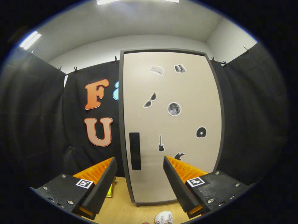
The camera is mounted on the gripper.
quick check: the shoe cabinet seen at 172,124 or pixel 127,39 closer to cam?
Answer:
the shoe cabinet seen at 172,124
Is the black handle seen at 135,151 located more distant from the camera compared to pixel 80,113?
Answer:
no
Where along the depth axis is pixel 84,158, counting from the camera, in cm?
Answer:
82 centimetres
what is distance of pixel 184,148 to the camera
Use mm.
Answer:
300 millimetres
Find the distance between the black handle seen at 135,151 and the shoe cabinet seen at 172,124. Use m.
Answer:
0.15 metres
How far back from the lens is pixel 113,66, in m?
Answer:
0.90 metres
